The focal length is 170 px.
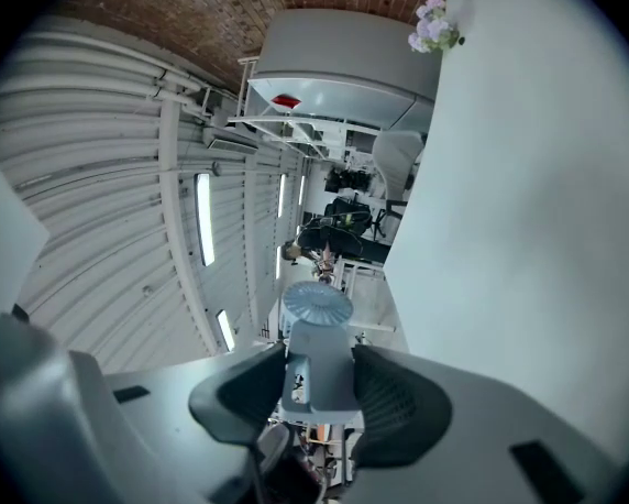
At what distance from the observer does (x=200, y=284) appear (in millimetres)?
2496

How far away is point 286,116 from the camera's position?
44.96 inches

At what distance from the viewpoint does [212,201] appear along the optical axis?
8.196 ft

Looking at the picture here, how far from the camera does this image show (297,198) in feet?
17.303

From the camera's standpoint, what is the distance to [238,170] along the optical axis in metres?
2.850

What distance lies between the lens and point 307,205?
5.452m

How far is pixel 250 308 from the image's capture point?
4.563 metres

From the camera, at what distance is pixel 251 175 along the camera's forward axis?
3.374m

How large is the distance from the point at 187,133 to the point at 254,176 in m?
1.907

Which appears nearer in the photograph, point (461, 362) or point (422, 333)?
point (461, 362)

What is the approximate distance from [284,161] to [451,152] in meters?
5.275

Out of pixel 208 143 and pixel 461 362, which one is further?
pixel 208 143

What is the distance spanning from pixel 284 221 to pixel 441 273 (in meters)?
5.409

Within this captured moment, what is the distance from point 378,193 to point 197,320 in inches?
145.01

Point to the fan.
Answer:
[316, 307]

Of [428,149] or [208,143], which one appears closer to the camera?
[428,149]

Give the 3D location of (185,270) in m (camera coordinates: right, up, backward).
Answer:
(-1.743, -0.221, -1.919)

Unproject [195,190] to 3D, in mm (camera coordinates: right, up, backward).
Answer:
(-1401, 732, -1680)
